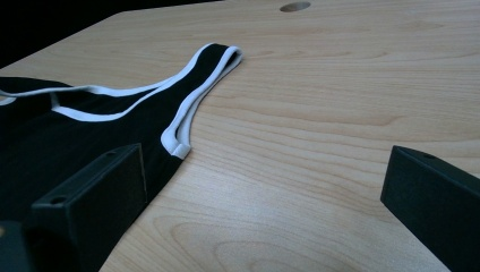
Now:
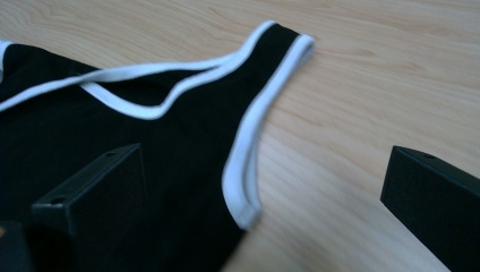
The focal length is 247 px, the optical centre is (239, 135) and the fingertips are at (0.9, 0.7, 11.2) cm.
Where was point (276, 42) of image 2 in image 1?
[213, 55]
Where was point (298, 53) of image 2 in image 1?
[226, 58]
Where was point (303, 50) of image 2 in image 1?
[230, 56]
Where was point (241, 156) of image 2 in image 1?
[177, 122]
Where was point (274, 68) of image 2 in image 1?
[210, 72]
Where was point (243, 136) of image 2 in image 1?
[181, 112]
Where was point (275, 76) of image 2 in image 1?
[210, 75]
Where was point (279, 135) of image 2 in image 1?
[208, 110]
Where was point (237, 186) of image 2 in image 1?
[171, 136]
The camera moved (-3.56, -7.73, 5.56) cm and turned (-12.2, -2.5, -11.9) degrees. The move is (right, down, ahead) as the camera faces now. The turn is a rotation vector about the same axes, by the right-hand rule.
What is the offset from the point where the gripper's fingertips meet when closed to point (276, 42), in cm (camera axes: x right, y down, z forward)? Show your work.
Match in image 1: (213, 55)
Lens distortion: small
Corrected for the turn = (213, 55) rotated by (12.2, 2.5, 11.9) degrees = (246, -11)
Parallax in y = -11 - 42 = -53 px
Pixels from centre = -11 - 135 = -146 px
Depth = (focal length * move down - pixels from centre * move ahead) / parallax = (247 * (-7.73) - (-146) * 5.56) / (-53) = (-1909.31 - (-811.76)) / (-53) = -1097.55 / (-53) = 20.7 cm
Right of the camera = (x - centre x) * depth / focal length = (276 - 239) * 20.7 / 247 = 3.1 cm
Down from the camera = (y - centre y) * depth / focal length = (42 - 135) * 20.7 / 247 = -7.8 cm
From the fingertips = (right, down, depth) - fingertips = (3.1, -7.8, 20.7) - (0.9, 0.7, 11.2) = (2.2, -8.5, 9.5) cm
Between the fingers? no
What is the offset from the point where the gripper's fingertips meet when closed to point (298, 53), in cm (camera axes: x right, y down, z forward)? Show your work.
Match in image 1: (226, 58)
Lens distortion: small
Corrected for the turn = (226, 58) rotated by (12.2, 2.5, 11.9) degrees = (260, -4)
Parallax in y = -4 - 53 = -57 px
Pixels from centre = -4 - 135 = -139 px
Depth = (focal length * move down - pixels from centre * move ahead) / parallax = (247 * (-7.73) - (-139) * 5.56) / (-57) = (-1909.31 - (-772.84)) / (-57) = -1136.47 / (-57) = 19.9 cm
Right of the camera = (x - centre x) * depth / focal length = (298 - 239) * 19.9 / 247 = 4.8 cm
Down from the camera = (y - centre y) * depth / focal length = (53 - 135) * 19.9 / 247 = -6.6 cm
From the fingertips = (right, down, depth) - fingertips = (4.8, -6.6, 19.9) - (0.9, 0.7, 11.2) = (3.9, -7.3, 8.7) cm
Between the fingers? no
